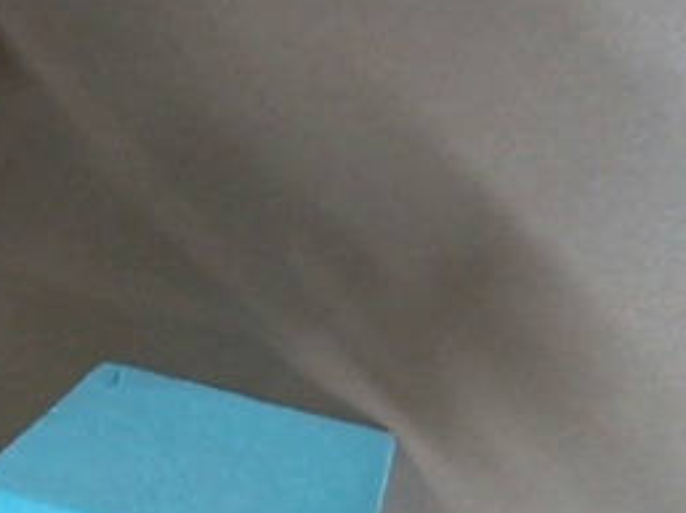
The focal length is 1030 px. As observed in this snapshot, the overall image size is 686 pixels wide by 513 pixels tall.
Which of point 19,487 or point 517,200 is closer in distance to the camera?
point 19,487

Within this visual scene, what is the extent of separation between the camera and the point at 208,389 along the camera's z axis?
206mm

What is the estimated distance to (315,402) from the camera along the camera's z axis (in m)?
0.20

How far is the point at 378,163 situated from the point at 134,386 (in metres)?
0.06

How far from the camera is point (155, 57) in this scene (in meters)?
0.19

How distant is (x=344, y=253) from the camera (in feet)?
0.65

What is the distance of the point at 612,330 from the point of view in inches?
7.60

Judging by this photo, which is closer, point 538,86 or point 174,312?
point 538,86

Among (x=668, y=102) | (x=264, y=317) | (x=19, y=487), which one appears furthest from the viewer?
(x=264, y=317)

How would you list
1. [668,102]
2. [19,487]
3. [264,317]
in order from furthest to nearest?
[264,317]
[668,102]
[19,487]

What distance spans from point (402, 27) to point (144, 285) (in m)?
0.07

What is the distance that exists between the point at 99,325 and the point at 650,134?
11.3 cm

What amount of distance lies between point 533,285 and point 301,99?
0.06 meters

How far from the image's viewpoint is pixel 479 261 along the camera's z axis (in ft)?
0.64

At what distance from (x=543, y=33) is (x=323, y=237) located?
0.06m

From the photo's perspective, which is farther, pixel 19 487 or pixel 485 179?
pixel 485 179

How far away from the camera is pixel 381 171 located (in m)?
0.19

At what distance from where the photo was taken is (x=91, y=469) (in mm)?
162

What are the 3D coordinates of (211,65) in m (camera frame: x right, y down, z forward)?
(-0.025, -0.036, 0.192)

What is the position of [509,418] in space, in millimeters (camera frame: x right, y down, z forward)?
(32, 31, 200)

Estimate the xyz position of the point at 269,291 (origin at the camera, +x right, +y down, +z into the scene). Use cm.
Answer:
(-1.4, 0.7, 20.1)

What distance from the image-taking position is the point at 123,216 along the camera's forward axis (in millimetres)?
202
